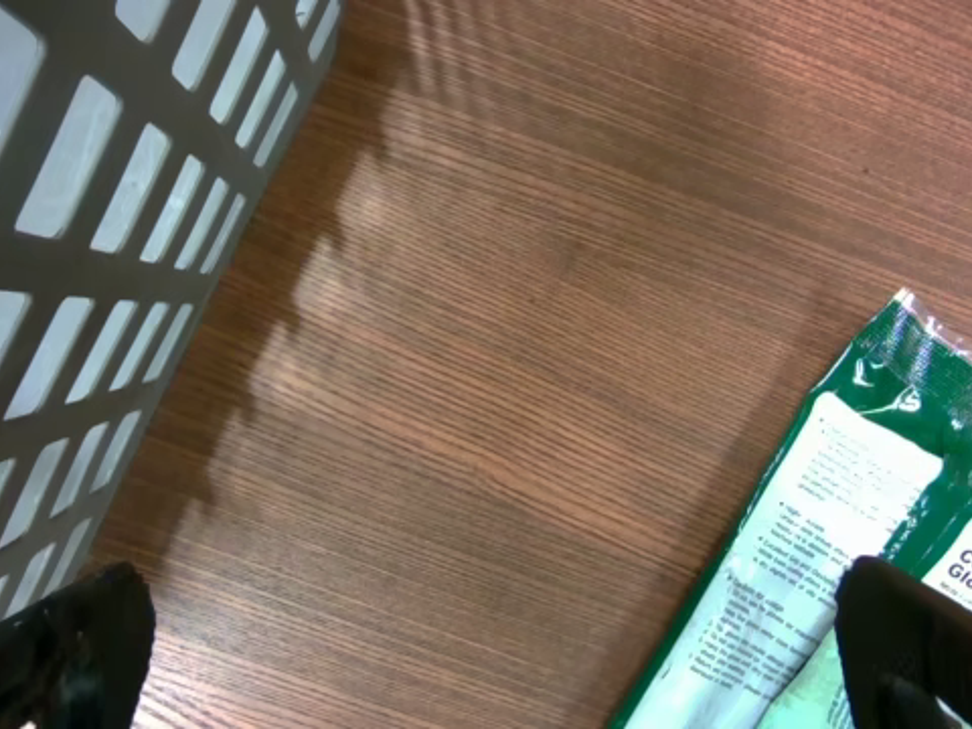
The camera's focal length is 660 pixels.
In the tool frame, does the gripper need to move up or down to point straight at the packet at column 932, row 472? down
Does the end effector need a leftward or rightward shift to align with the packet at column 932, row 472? right
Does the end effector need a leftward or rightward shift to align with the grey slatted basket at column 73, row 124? left
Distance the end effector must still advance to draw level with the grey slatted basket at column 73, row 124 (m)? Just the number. 0.052
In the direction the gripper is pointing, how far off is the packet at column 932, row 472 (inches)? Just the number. 5.2
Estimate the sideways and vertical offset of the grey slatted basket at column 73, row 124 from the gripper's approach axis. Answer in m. 0.074 left / 0.060 up
